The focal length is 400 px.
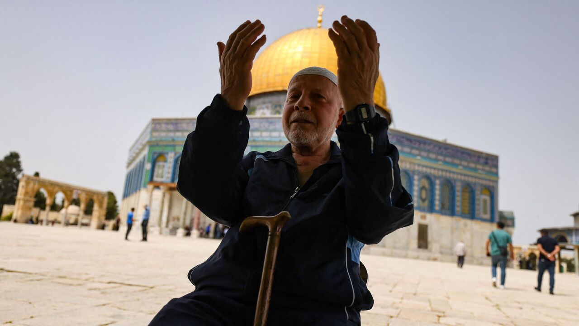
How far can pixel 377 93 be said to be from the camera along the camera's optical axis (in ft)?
75.2

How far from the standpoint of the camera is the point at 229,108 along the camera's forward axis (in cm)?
127

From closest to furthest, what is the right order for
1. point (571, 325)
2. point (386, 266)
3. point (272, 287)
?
point (272, 287) → point (571, 325) → point (386, 266)

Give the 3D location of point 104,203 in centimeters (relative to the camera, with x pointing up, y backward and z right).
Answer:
(-268, -2644, -1239)

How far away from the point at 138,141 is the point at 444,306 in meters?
27.4

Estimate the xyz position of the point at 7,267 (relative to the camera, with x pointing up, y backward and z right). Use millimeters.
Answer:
(-1027, -3893, -2778)

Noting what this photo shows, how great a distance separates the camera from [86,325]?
2107 mm

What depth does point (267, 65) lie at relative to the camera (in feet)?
77.3

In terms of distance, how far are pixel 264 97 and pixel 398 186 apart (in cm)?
2273

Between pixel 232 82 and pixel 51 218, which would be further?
pixel 51 218

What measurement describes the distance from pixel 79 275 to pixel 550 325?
4415 millimetres

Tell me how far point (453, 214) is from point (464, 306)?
63.9ft

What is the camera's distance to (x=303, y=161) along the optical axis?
1.51 meters

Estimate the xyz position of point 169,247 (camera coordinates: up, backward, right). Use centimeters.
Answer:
(-226, -1058, -321)

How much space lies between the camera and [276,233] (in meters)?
1.10

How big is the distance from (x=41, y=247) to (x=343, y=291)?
6897 millimetres

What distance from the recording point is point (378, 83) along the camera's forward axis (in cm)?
2300

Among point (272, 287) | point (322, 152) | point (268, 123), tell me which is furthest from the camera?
point (268, 123)

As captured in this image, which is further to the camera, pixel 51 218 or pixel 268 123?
pixel 51 218

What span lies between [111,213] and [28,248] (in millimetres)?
41021

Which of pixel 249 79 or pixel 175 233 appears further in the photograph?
pixel 175 233

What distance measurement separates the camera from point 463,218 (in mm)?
22531

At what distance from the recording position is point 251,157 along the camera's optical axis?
1.58 metres
